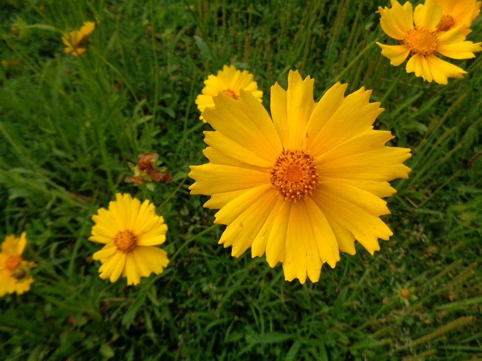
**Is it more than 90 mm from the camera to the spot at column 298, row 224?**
Yep

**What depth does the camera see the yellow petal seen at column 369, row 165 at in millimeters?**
115 mm

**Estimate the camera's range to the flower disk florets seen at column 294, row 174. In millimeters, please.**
119 mm

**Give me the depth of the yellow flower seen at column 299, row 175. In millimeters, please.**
119 mm

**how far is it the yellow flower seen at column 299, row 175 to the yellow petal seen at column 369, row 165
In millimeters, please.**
20 mm

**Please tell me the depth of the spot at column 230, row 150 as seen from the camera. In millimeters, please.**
117 mm

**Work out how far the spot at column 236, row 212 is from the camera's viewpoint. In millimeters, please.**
117 mm

